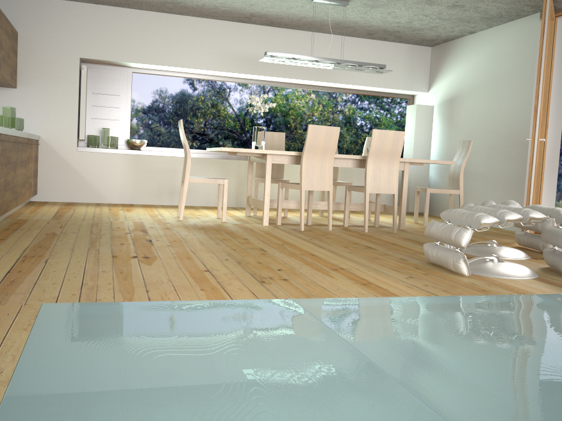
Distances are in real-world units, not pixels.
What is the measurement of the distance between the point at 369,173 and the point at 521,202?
2.05 metres

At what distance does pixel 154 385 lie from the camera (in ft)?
5.29

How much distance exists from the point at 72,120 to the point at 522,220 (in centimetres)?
544

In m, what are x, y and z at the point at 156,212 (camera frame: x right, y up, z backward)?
(-1.41, -0.02, -6.41)

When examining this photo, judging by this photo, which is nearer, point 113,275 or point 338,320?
point 338,320

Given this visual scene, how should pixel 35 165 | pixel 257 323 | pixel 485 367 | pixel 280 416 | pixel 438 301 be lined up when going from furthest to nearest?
pixel 35 165 → pixel 438 301 → pixel 257 323 → pixel 485 367 → pixel 280 416

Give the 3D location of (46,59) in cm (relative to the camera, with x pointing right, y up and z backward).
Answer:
(-284, 182, -682)

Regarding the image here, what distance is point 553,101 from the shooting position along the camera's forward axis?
6.42m

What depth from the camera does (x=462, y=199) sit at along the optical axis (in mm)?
6557

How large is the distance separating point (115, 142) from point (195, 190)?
1206 millimetres

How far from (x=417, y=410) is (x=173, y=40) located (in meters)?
6.54

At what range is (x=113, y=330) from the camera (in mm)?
2078

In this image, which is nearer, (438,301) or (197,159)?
(438,301)

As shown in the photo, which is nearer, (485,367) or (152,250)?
(485,367)

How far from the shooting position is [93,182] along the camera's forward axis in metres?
7.12

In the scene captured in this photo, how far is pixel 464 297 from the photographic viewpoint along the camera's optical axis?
9.76 feet

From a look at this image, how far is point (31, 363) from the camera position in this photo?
1725 millimetres

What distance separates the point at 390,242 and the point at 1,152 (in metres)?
3.29

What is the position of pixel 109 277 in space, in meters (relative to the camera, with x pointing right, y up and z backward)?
(-0.89, -0.35, -2.95)

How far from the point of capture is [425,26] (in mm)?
7140

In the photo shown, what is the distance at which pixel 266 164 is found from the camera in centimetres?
564

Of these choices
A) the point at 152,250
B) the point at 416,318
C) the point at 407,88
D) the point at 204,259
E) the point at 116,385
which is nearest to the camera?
the point at 116,385

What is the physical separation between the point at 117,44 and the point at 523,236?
5.18 meters
